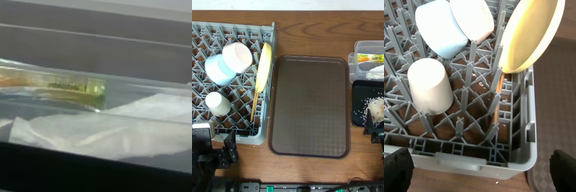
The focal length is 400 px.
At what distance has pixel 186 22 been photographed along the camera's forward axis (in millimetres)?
402

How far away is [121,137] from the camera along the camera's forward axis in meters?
0.36

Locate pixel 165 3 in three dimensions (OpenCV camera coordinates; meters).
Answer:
(0.104, -0.144, 0.638)

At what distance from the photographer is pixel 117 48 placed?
15.93 inches

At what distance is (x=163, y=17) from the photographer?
39.7cm

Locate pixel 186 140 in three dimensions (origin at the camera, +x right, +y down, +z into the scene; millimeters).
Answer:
(76, 38, 377)

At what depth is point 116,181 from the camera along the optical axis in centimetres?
30.6

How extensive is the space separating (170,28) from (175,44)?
0.02 meters

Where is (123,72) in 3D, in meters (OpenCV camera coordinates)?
(0.026, -0.025, 0.421)

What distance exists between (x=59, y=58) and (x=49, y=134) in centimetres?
9.3

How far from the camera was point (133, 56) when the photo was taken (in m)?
0.41

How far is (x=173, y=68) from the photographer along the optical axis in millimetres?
425

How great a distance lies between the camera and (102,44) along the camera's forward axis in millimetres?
400

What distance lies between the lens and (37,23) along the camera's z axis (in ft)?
1.24
